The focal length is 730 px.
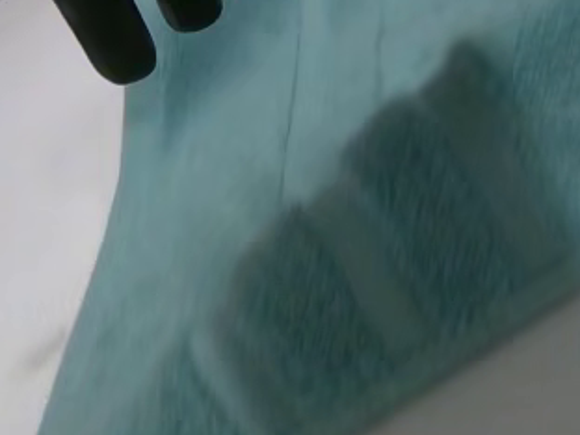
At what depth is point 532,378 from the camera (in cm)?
18.3

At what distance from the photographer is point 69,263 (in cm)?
31.5

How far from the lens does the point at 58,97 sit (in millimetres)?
455

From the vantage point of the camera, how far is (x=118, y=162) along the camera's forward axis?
35.4 centimetres

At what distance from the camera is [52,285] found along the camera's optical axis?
0.310m

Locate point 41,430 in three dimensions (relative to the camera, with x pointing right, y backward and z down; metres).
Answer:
(-0.081, -0.255, 0.071)

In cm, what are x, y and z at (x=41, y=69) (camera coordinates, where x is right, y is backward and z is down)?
(-16.2, -50.9, -9.8)

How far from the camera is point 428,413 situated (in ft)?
0.626

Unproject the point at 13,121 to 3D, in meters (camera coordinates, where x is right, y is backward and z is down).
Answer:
(-0.164, -0.465, -0.058)

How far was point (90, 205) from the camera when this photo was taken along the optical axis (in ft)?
1.112

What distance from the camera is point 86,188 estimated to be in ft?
1.156

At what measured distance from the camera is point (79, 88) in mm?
448
